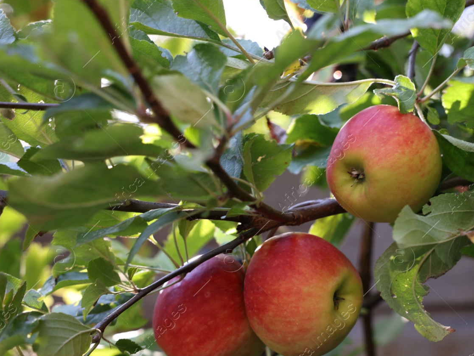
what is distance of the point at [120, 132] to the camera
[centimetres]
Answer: About 22.0 centimetres
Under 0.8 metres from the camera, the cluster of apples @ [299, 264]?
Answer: Yes
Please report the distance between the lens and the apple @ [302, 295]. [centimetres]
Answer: About 33.5 centimetres
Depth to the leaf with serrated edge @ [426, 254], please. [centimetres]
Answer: About 32.4 centimetres
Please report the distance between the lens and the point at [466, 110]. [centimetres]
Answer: About 34.0 centimetres
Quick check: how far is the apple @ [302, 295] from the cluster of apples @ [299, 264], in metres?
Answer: About 0.018 metres
